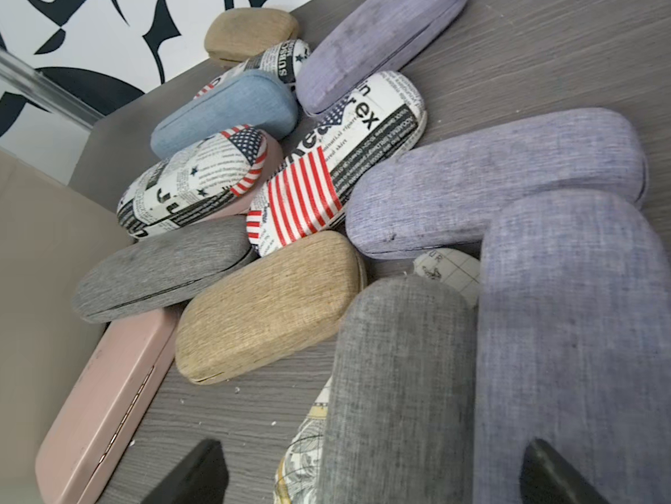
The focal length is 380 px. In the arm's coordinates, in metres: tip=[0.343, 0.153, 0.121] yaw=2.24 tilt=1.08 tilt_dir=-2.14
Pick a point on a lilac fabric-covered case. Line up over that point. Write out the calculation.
Lilac fabric-covered case: at (591, 366)
Going straight down, the gripper lands at: (457, 462)
Error right in the picture ≈ 0.049 m
Error up in the picture ≈ 0.024 m
Picture right, in the arm's axes = (cos(yaw), sin(yaw)) = (cos(2.24), sin(2.24)) = (-0.620, 0.784)
Picture up, in the arm's axes = (-sin(yaw), cos(yaw)) = (-0.784, -0.620)
Move = error right * picture right + error up * picture up = 0.049 * (-0.620, 0.784) + 0.024 * (-0.784, -0.620) = (-0.049, 0.024) m
Goal = tip + move = (0.343, 0.153) + (-0.049, 0.024) = (0.294, 0.177) m
Length of the move = sqrt((-0.049)^2 + 0.024^2) = 0.055 m
Lined up to begin with (within 0.02 m)? 0.055 >= 0.02, so no
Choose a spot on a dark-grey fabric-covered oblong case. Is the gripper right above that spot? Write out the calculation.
Dark-grey fabric-covered oblong case: at (397, 413)
Going straight down, the gripper lands at: (457, 462)
Error right in the picture ≈ -0.017 m
Error up in the picture ≈ 0.014 m
Picture right, in the arm's axes = (cos(yaw), sin(yaw)) = (cos(2.24), sin(2.24)) = (-0.620, 0.784)
Picture up, in the arm's axes = (-sin(yaw), cos(yaw)) = (-0.784, -0.620)
Move = error right * picture right + error up * picture up = -0.017 * (-0.620, 0.784) + 0.014 * (-0.784, -0.620) = (0.000, -0.022) m
Goal = tip + move = (0.343, 0.153) + (0.000, -0.022) = (0.343, 0.131) m
Length of the move = sqrt(0.000^2 + (-0.022)^2) = 0.022 m
Lined up (within 0.02 m)? 0.022 >= 0.02, so no
